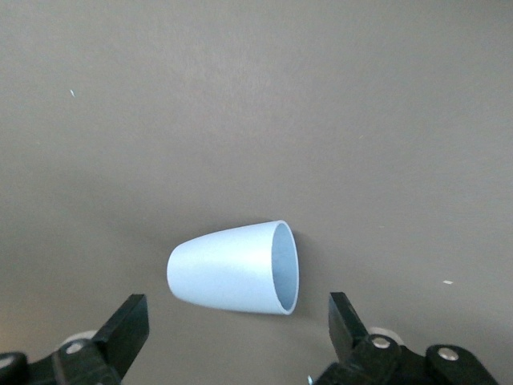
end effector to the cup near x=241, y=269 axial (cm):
7.8
